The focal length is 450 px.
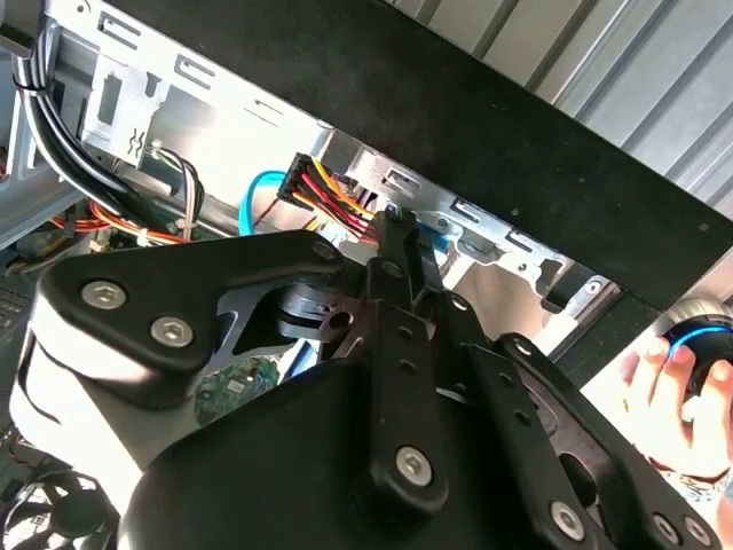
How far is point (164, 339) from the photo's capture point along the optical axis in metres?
0.072

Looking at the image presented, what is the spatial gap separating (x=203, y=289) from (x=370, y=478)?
46mm

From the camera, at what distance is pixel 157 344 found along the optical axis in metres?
0.071

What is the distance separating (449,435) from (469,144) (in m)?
0.084

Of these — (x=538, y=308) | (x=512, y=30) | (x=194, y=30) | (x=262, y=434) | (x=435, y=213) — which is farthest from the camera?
(x=512, y=30)

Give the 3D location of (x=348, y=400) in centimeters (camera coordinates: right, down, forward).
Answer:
(-0.3, 2.3, 8.1)

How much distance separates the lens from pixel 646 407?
1.146 ft

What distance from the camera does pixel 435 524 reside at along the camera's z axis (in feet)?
0.215

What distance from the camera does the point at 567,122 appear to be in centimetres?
12.7

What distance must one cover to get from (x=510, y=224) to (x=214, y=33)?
101 millimetres

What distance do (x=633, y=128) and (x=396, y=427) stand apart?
12.00 inches

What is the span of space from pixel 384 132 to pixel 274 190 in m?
0.207

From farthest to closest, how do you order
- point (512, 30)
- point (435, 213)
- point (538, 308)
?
point (512, 30)
point (538, 308)
point (435, 213)

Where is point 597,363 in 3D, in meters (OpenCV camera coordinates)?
(0.087, 0.034, 0.169)

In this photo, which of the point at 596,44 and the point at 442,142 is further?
the point at 596,44

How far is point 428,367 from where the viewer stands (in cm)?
8.8

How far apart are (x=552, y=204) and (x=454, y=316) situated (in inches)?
1.98

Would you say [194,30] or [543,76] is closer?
[194,30]

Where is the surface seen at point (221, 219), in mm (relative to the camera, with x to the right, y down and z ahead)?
(-106, -39, 335)

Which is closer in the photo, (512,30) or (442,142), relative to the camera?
(442,142)

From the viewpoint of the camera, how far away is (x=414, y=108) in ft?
0.416

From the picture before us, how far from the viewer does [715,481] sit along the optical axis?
389 mm

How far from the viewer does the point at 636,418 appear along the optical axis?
0.363 metres
